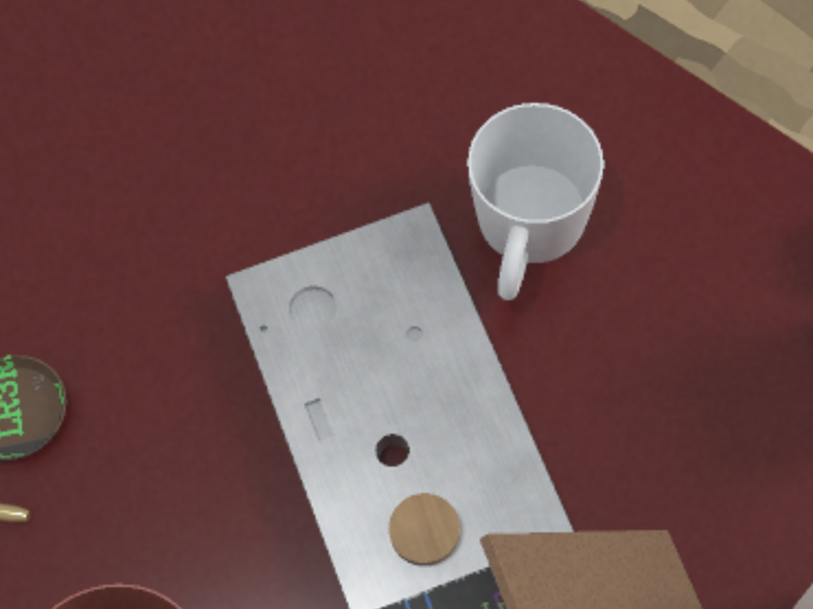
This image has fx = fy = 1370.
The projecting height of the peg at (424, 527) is 0.3 inches.
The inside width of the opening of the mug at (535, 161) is 2.7 inches.
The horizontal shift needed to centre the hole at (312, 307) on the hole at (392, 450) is 3.6 inches.
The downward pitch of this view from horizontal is 67°.
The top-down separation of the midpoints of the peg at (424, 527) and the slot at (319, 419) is 3.2 inches.
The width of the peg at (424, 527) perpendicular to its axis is 1.4 inches.
